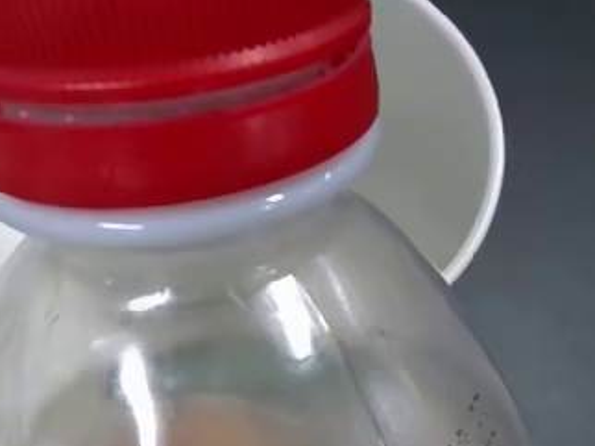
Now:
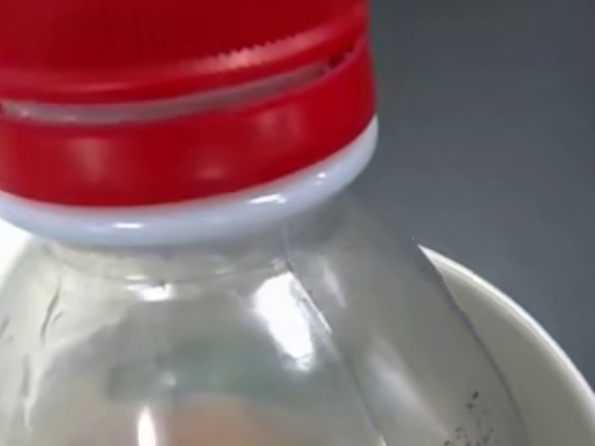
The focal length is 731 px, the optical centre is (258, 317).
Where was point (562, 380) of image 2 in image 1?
[469, 71]
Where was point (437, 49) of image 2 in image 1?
[530, 87]
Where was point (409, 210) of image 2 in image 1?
hidden
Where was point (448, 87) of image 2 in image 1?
[534, 122]
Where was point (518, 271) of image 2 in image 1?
[571, 295]
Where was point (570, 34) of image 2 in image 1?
out of view
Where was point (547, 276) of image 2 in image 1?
out of view
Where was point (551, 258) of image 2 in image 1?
out of view
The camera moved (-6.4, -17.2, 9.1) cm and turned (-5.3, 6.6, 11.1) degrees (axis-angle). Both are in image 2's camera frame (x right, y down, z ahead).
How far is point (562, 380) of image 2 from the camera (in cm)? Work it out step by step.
Match in image 1: (469, 71)
Lens distortion: small
Without the rotation = (469, 71) rotated by (5.3, -6.6, -11.1) degrees = (329, -29)
Disparity in y = -29 − 380 = -409 px
Pixels from centre = -29 − 317 = -346 px
Depth = (focal length × move down − pixels from centre × move ahead) ÷ disparity = (731 × (-17.2) − (-346) × 9.1) ÷ (-409) = (-12573.2 − (-3148.6)) ÷ (-409) = -9424.6 ÷ (-409) = 23.0 cm
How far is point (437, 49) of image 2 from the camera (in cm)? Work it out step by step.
Match in image 1: (530, 87)
Lens distortion: small
Without the rotation = (530, 87) rotated by (5.3, -6.6, -11.1) degrees = (391, -22)
Disparity in y = -22 − 49 = -71 px
Pixels from centre = -22 − 317 = -339 px
Depth = (focal length × move down − pixels from centre × move ahead) ÷ disparity = (731 × (-17.2) − (-339) × 9.1) ÷ (-71) = (-12573.2 − (-3084.9)) ÷ (-71) = -9488.3 ÷ (-71) = 133.6 cm
